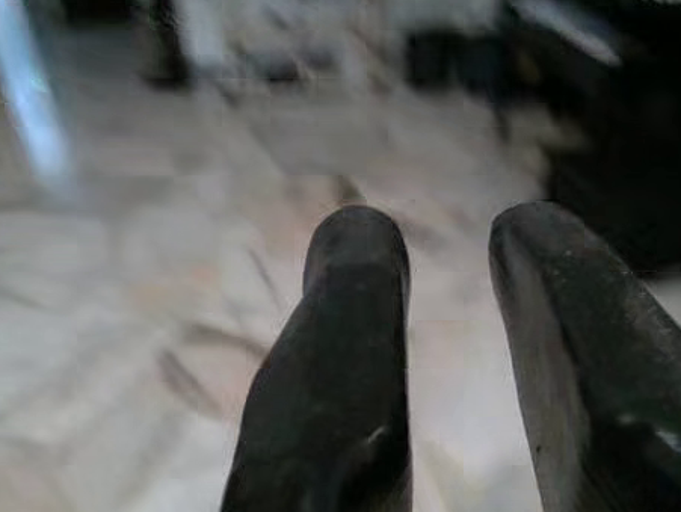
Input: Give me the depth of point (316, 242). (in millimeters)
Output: 96 millimeters
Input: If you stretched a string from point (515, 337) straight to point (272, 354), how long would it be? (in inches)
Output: 1.6 inches
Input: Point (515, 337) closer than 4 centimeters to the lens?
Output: No
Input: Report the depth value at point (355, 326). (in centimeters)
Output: 6.4 centimeters
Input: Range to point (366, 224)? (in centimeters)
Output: 9.2 centimeters
